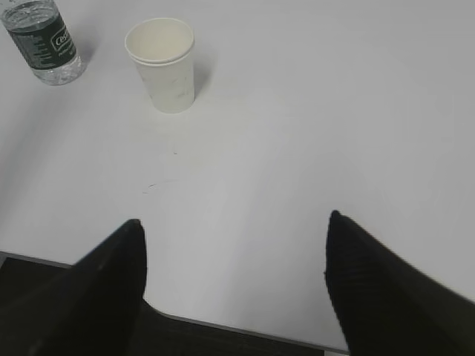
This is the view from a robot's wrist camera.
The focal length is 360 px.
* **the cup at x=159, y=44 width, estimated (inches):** 2.3
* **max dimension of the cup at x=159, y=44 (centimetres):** 10.2
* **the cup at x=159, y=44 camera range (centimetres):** 41.3
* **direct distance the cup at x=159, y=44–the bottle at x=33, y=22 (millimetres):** 136
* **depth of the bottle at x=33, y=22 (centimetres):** 40.1
